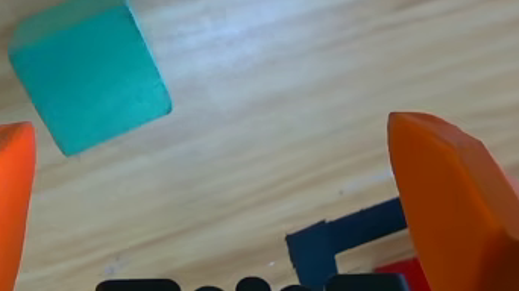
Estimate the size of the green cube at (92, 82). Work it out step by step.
Actual size ≈ 5.1 cm
Edge pixels: (58, 4), (116, 136)
Size in the image = √((116 - 58)² + (136 - 4)²) = 144 px
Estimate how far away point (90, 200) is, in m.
0.25
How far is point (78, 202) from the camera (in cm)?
25.2
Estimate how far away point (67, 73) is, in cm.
18.7
